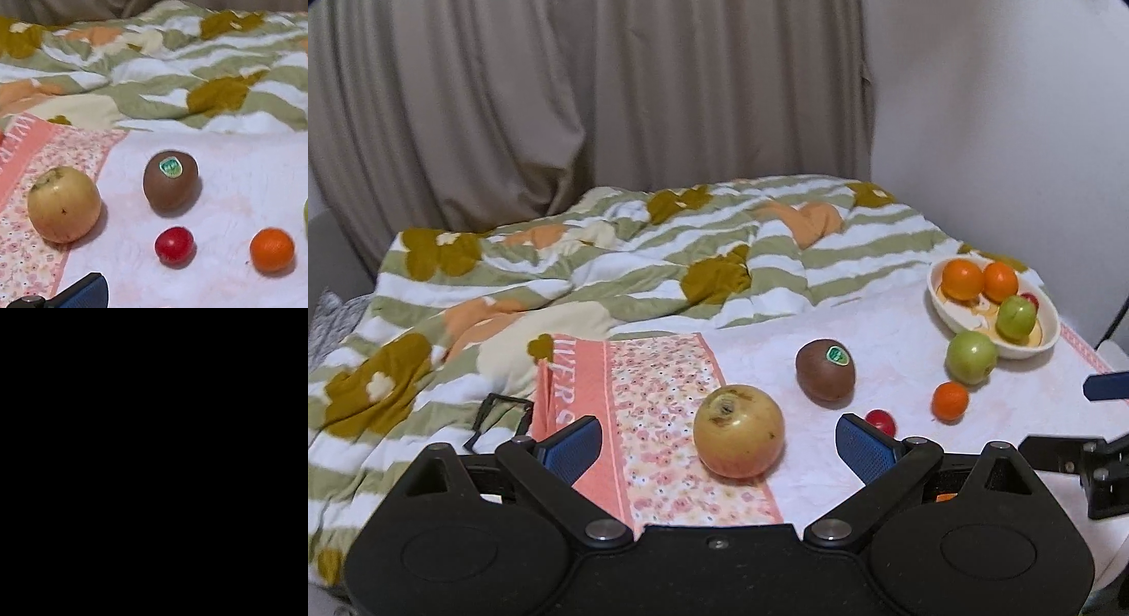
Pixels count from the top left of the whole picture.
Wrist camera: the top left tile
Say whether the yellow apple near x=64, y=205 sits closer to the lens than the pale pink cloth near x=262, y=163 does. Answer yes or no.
Yes.
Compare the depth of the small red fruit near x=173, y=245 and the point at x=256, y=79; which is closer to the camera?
The small red fruit near x=173, y=245.
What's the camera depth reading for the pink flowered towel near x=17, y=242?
Around 35.8cm.
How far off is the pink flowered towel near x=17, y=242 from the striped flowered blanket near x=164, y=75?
Around 64.8cm.
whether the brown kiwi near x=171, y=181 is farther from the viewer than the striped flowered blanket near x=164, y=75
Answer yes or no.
No.
